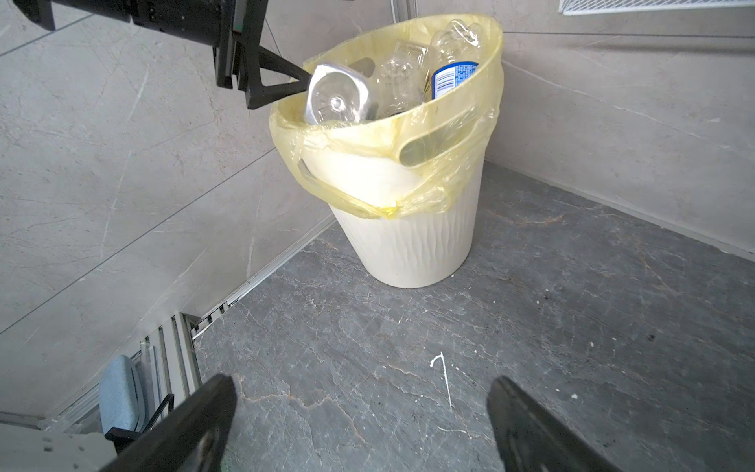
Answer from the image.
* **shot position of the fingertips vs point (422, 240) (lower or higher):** lower
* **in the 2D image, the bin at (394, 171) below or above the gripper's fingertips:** above
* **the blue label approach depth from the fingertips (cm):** 27.5
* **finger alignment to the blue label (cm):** 10.5 right and 10.6 up
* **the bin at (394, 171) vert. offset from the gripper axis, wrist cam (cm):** 2.3 up
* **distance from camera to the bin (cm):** 26.2
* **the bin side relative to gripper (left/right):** right
